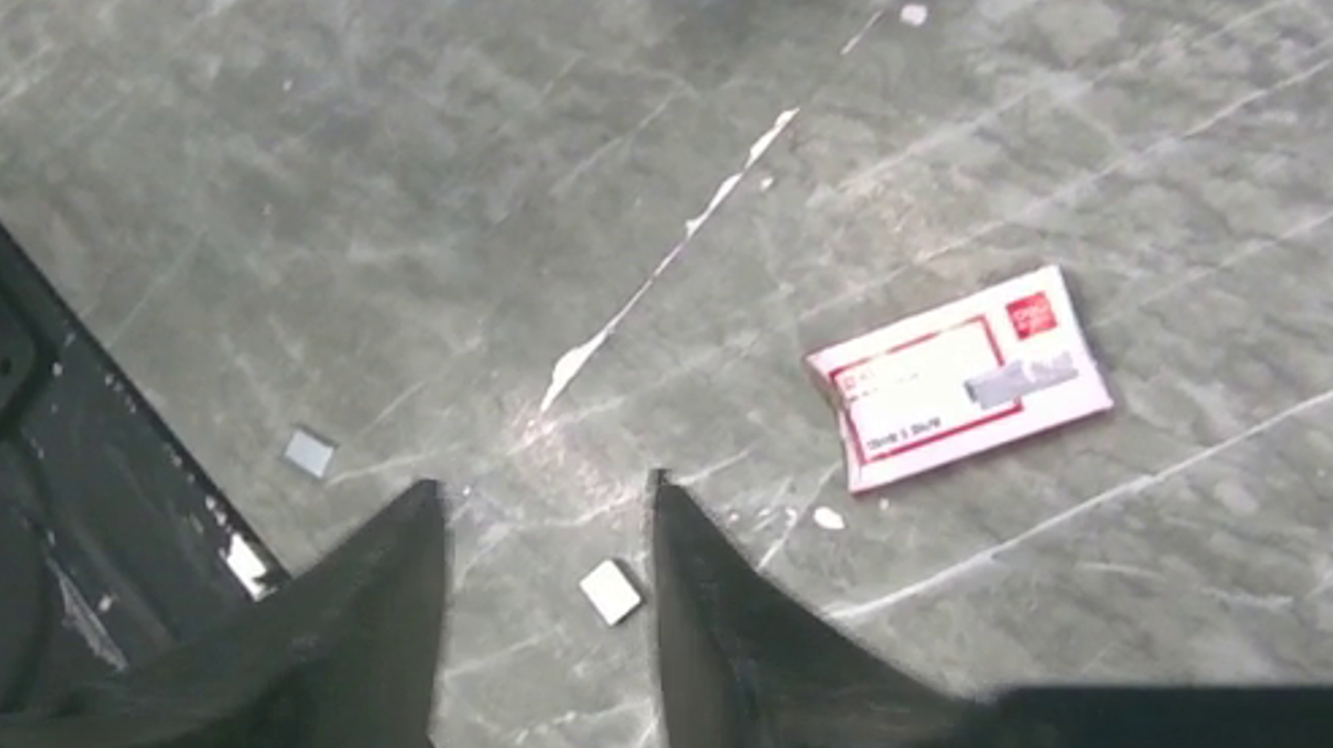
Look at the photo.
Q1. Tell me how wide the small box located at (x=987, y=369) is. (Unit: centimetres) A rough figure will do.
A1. around 4 centimetres

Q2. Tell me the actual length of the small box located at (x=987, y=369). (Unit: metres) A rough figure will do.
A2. around 0.06 metres

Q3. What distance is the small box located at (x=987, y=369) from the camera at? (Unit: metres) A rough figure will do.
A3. around 0.27 metres

